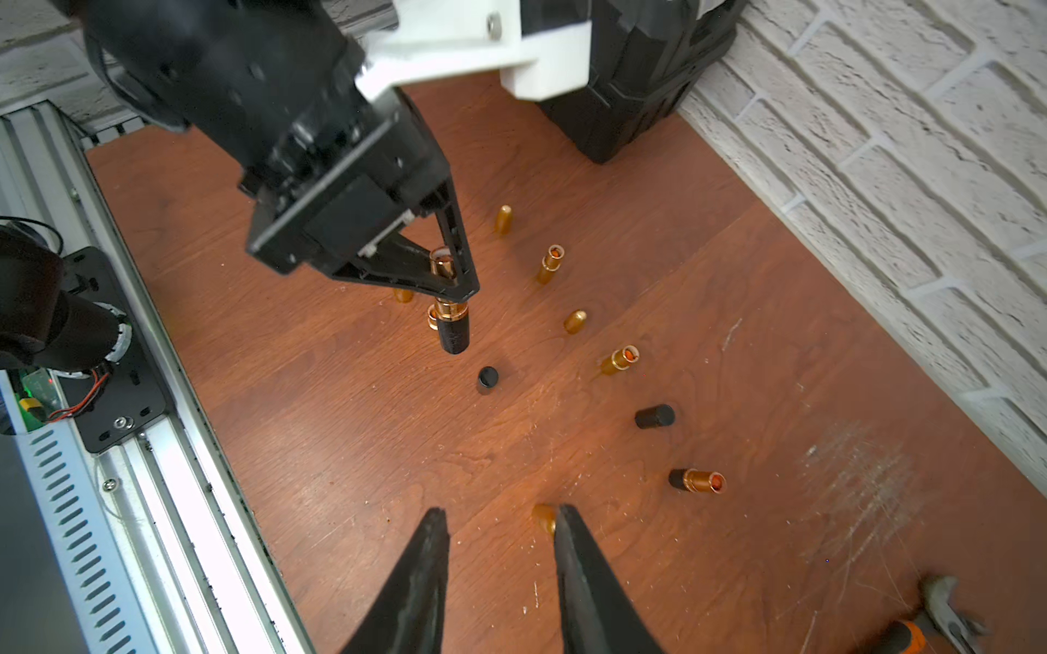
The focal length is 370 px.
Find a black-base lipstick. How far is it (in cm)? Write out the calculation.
Position in the image: (697, 479)
Endpoints: (668, 477), (723, 484)
Size in pixels = √((723 - 668)² + (484 - 477)²) = 55 px
True size ≈ 5.6 cm
Depth = focal length × true size / size in pixels = 370 × 5.6 / 55 = 37.7 cm
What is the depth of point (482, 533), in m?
0.353
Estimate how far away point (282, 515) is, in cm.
33.9
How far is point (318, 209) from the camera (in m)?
0.129
